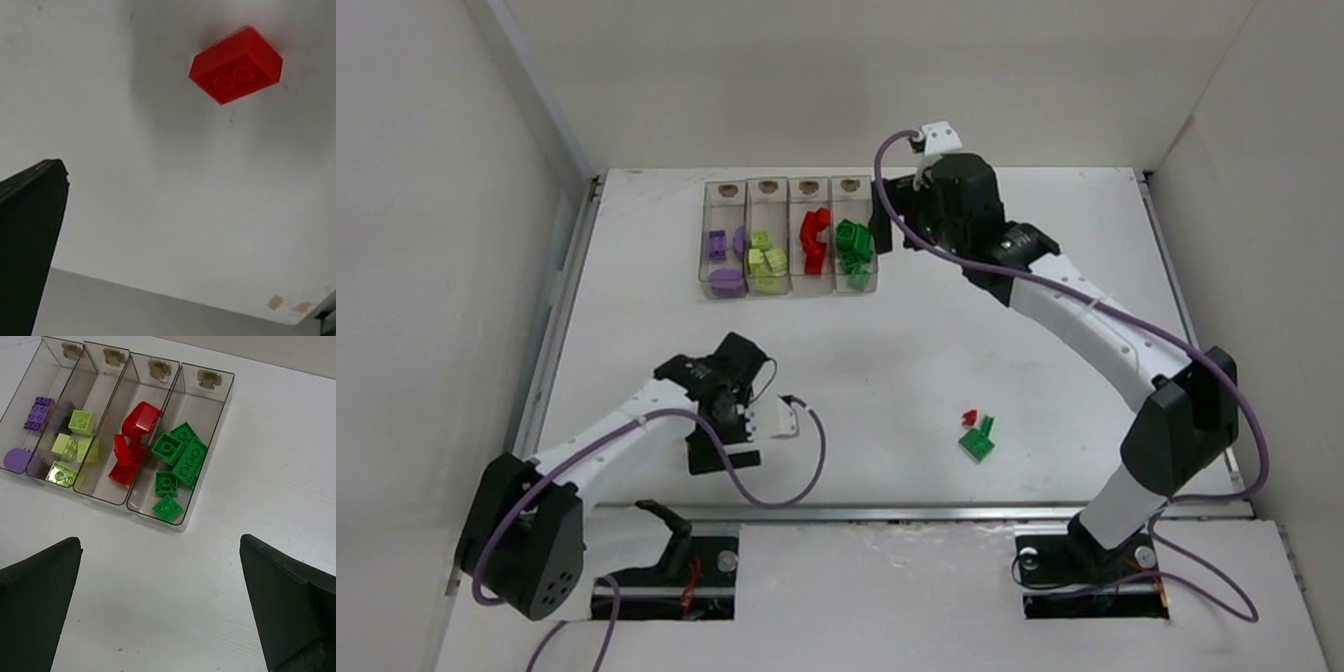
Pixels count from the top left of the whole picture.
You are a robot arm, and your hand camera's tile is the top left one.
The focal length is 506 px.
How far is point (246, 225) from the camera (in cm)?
25.7
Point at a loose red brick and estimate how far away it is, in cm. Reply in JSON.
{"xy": [235, 63], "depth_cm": 14.6}
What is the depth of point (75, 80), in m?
0.18
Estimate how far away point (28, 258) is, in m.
0.12
